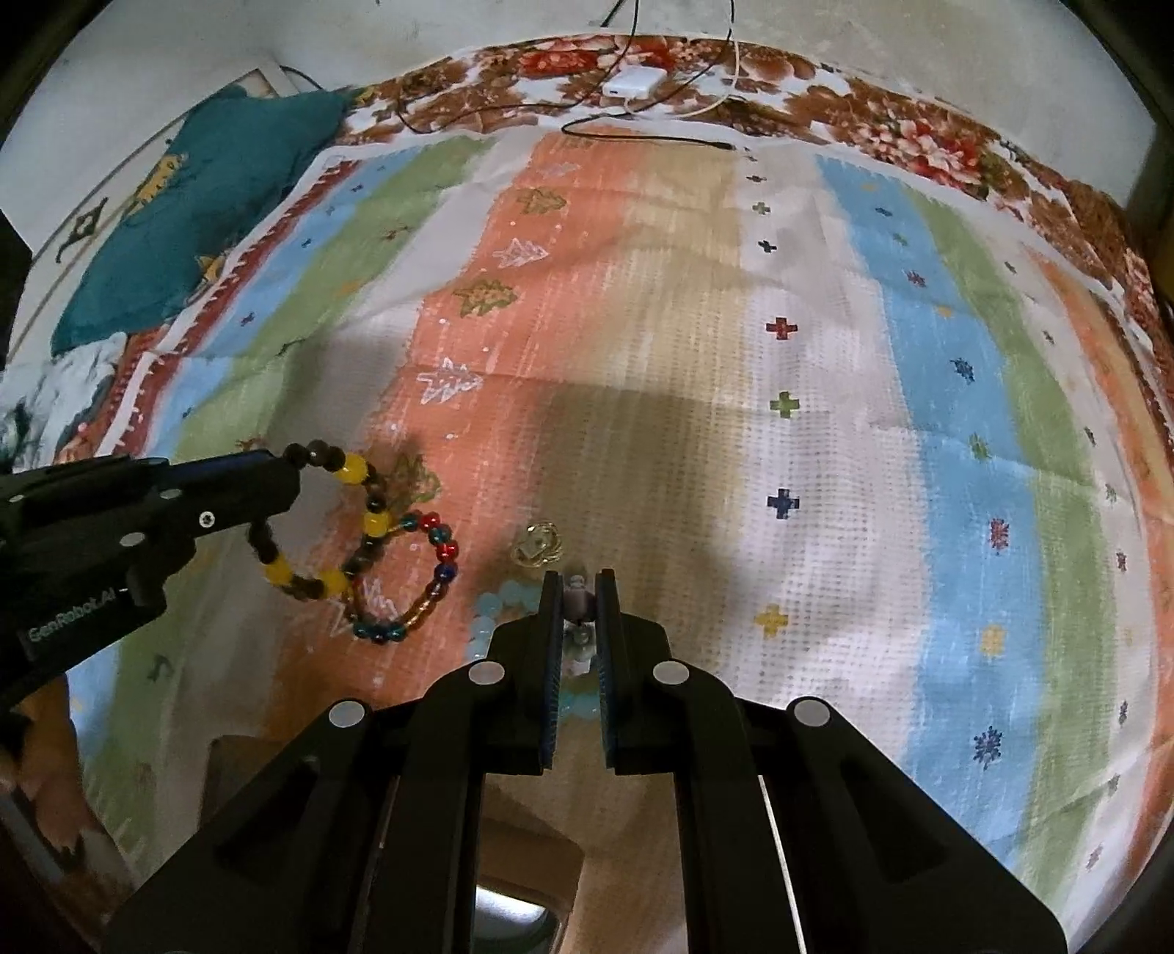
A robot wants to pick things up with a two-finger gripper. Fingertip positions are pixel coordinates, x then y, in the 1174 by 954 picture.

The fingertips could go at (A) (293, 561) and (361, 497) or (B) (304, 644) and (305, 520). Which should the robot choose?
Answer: B

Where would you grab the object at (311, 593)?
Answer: [[282, 605], [313, 547]]

